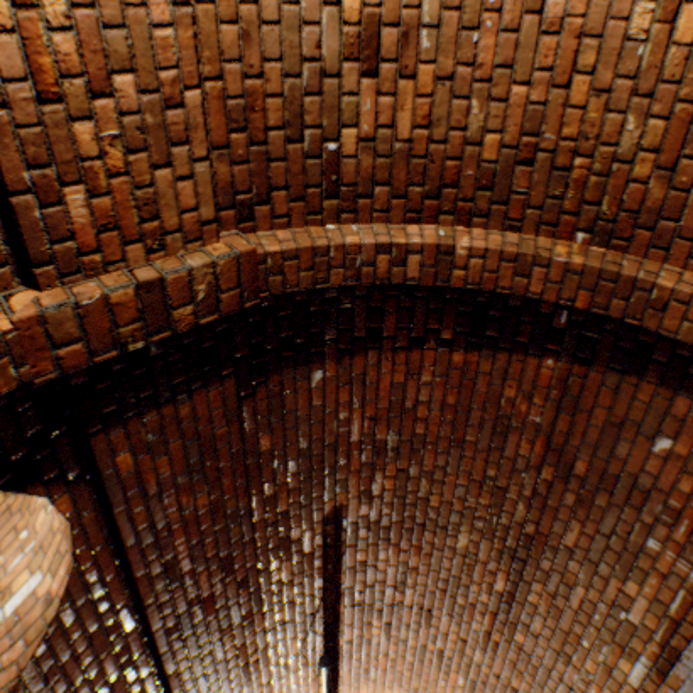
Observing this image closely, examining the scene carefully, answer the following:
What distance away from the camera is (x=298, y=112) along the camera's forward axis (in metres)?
2.56

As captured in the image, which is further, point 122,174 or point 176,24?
point 122,174

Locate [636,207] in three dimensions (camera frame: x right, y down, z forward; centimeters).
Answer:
(147, -71, 261)

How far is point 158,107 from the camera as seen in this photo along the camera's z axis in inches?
86.1

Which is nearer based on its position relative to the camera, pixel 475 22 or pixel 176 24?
pixel 176 24

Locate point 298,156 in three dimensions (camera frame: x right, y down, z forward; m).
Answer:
(-0.24, -0.98, 2.70)

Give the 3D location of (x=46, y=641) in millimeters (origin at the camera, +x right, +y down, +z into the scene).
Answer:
(-1677, 1630, 3317)

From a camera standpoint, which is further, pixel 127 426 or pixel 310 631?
pixel 310 631

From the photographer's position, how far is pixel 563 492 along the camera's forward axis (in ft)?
12.7

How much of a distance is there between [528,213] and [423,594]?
3.82m

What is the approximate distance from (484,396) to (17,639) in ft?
10.2

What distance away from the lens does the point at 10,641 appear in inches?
133

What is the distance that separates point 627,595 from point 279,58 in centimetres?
412

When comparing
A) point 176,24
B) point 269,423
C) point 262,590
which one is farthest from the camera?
point 262,590

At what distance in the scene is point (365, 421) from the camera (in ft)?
12.9

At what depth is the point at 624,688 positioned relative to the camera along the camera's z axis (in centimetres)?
434

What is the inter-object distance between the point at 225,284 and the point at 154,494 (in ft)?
4.64

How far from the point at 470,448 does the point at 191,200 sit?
2633mm

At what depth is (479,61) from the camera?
246 cm

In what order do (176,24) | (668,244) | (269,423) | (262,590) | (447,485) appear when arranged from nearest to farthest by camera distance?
(176,24) → (668,244) → (269,423) → (447,485) → (262,590)

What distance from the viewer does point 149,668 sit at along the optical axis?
171 inches

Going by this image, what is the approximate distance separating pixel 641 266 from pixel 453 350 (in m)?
1.25

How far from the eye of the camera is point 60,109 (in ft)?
6.51
